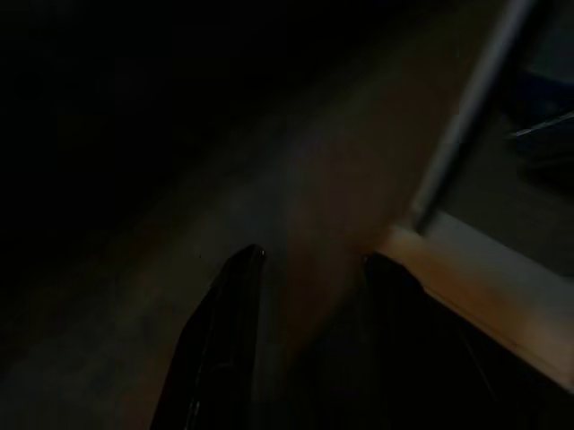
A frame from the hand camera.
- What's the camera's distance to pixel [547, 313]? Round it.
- 92 cm
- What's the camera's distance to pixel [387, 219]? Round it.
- 72 cm
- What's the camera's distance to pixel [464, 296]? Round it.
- 95 cm
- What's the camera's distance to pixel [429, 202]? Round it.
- 95 cm
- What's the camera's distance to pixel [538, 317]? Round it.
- 91 cm
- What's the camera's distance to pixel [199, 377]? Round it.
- 7 cm
